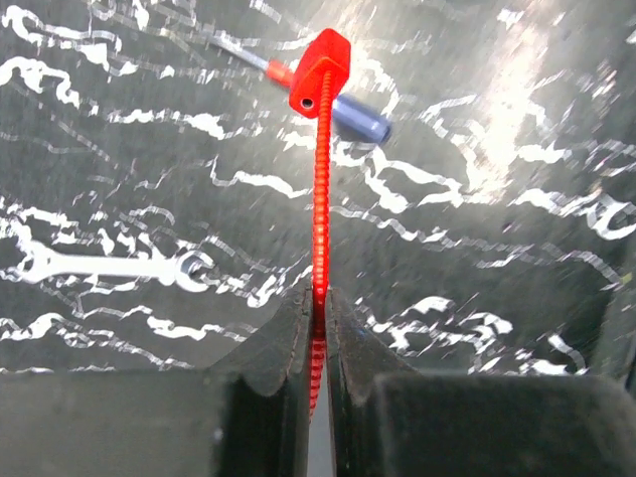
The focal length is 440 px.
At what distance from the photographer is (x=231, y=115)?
0.35 meters

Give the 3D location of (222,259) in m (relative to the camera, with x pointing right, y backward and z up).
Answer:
(-0.080, -0.367, -0.017)

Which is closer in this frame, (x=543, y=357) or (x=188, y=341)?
(x=543, y=357)

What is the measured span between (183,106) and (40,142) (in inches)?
5.21

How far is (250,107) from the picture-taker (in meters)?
0.35

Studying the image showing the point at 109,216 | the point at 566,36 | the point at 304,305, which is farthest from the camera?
the point at 109,216

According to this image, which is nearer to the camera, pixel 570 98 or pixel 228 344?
pixel 570 98

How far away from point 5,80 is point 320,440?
0.40 metres

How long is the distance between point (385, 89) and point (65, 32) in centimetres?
26.7

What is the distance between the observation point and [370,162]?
1.126 ft

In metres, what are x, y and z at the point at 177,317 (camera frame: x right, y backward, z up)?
(-0.122, -0.379, -0.069)

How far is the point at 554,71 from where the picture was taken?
0.32 metres

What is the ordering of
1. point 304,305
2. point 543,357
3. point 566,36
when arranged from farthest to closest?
point 543,357
point 566,36
point 304,305

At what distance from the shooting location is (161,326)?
381mm

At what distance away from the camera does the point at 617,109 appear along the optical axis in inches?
12.50

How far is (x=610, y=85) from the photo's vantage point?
316 mm

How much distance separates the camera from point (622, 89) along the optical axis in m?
0.32

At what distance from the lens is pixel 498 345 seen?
1.146 feet

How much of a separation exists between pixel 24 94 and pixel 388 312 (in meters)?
0.36

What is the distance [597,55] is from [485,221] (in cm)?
14.4

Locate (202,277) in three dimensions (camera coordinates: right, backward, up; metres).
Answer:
(-0.098, -0.370, -0.033)

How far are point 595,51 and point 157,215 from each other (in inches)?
14.32

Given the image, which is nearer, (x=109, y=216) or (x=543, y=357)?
(x=543, y=357)
